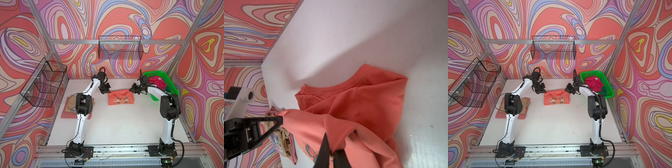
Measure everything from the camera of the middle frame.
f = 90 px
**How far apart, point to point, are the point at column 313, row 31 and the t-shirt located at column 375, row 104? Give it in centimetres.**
About 20 centimetres.

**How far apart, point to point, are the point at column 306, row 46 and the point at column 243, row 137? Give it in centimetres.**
About 25 centimetres.

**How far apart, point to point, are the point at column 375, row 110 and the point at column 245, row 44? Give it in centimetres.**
About 59 centimetres.

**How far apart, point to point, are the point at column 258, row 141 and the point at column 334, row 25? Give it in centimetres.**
About 29 centimetres.

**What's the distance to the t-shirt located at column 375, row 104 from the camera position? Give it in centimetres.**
Roughly 13 centimetres from the viewpoint.

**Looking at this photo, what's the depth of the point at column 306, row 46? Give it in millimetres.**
The depth is 246 millimetres.

